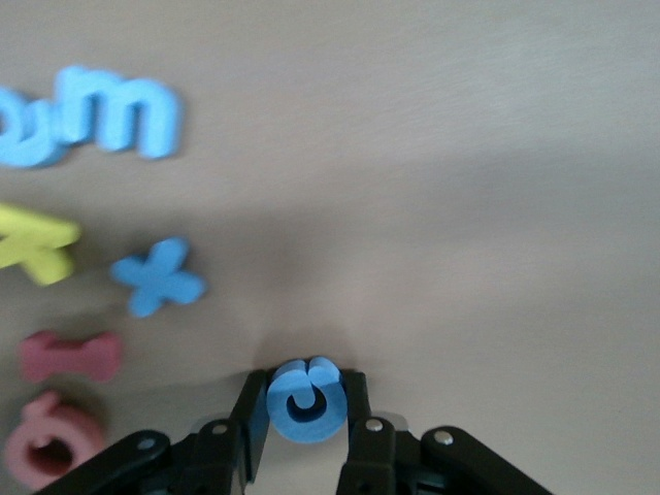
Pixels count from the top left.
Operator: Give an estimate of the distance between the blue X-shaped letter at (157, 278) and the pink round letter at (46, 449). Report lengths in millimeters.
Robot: 85 millimeters.
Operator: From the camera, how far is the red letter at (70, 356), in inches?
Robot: 5.7 inches.
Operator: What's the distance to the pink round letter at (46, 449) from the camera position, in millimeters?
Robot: 155 millimeters.
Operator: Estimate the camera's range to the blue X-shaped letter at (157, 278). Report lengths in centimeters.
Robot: 14.1 centimeters.
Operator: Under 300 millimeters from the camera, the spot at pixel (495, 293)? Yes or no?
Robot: Yes.
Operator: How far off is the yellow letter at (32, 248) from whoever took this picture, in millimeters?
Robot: 137 millimeters.
